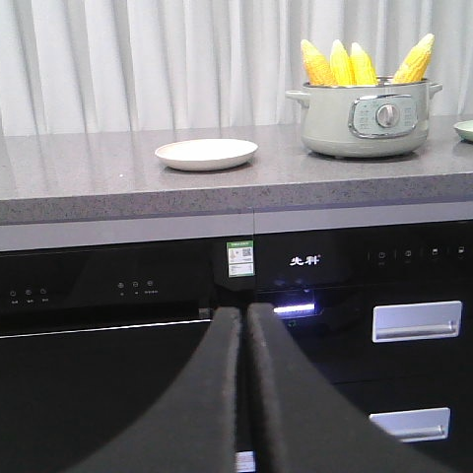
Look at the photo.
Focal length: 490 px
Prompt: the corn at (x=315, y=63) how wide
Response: approximately 4.3 cm

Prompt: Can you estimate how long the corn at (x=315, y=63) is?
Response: approximately 8.1 cm

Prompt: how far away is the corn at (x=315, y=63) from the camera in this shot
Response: approximately 91.8 cm

